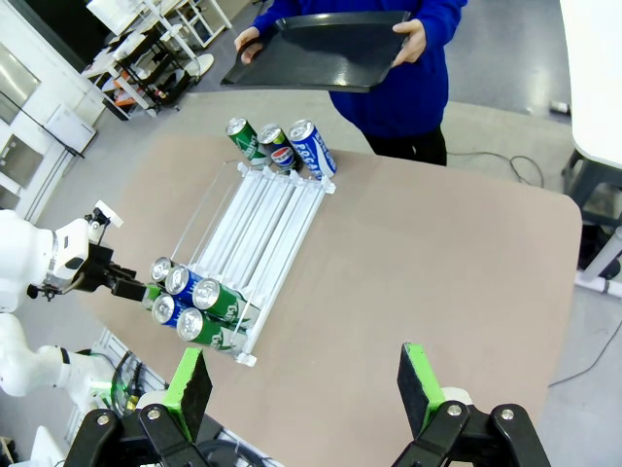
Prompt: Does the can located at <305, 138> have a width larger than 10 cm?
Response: no

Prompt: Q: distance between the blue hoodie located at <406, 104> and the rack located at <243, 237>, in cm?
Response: 50.8 cm

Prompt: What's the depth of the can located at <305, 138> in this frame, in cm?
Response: 61.4 cm

